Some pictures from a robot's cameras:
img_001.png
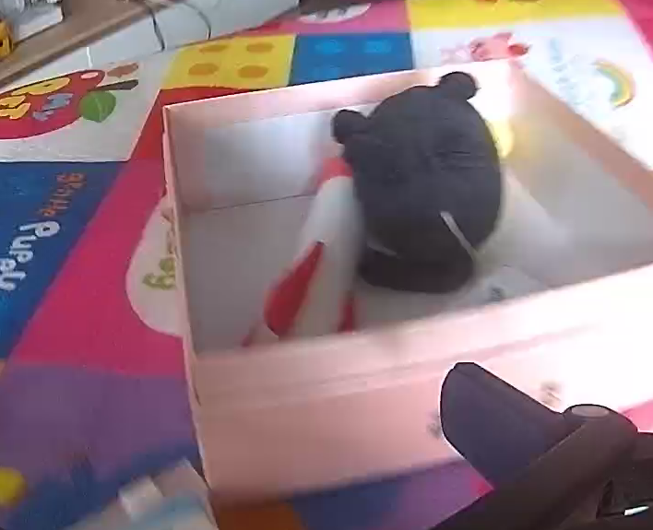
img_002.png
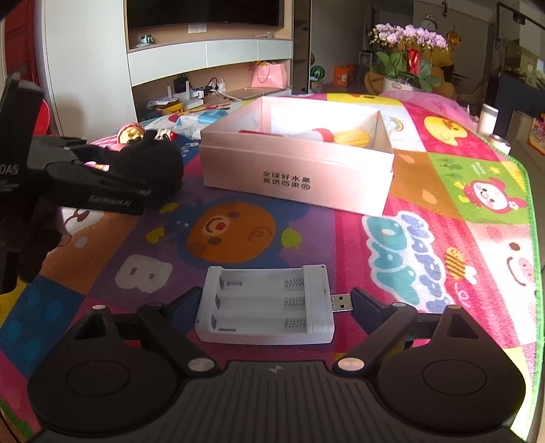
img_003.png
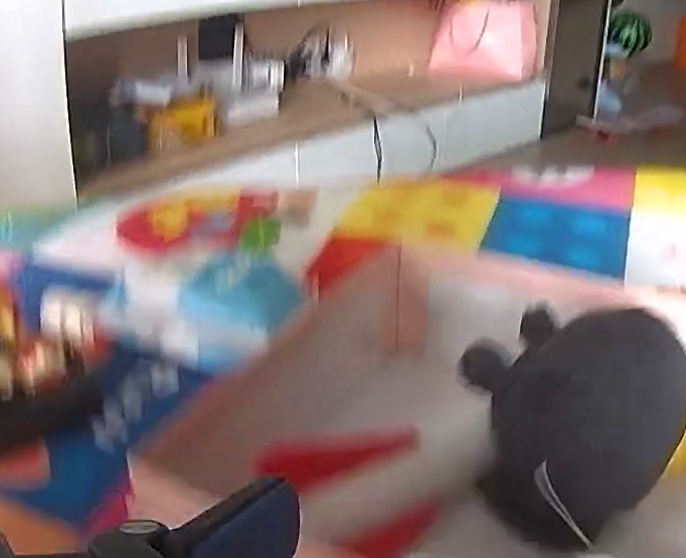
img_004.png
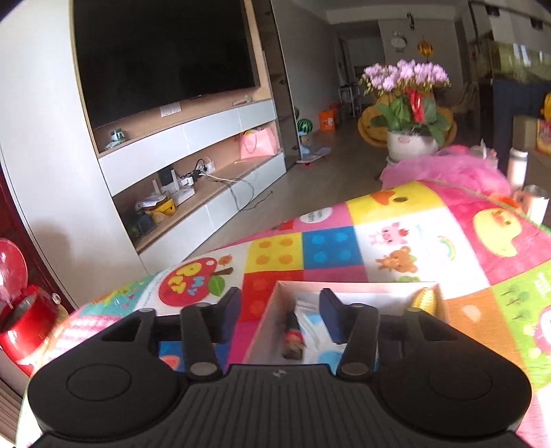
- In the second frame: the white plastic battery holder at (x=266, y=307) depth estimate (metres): 0.119
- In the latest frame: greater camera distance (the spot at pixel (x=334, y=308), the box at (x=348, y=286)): box at (x=348, y=286)
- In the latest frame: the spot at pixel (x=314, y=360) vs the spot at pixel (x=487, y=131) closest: spot at pixel (x=314, y=360)
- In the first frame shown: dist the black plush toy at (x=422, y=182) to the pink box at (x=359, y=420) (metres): 0.124
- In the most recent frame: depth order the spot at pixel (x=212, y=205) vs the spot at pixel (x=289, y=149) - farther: spot at pixel (x=289, y=149)
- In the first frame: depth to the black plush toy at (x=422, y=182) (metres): 0.298
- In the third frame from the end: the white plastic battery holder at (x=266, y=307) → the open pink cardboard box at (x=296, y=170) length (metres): 0.153
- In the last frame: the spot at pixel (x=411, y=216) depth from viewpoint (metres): 0.438
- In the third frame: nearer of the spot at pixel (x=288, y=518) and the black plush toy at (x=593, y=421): spot at pixel (x=288, y=518)
